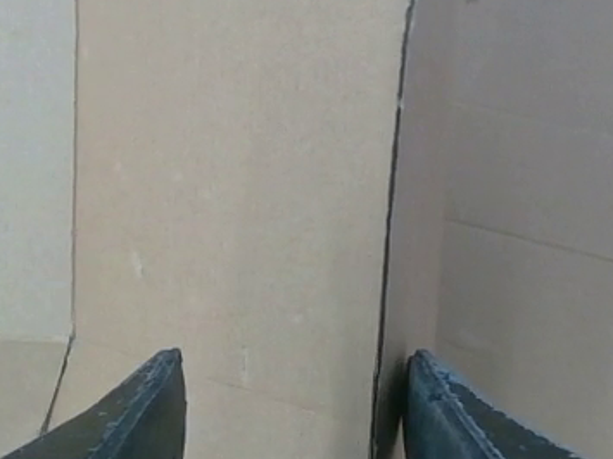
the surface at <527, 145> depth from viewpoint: 32.1cm
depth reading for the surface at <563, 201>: 30.7cm
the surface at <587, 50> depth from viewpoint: 34.2cm
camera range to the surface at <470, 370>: 27.7cm
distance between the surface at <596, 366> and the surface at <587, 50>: 14.9cm
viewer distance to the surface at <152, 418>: 11.1cm
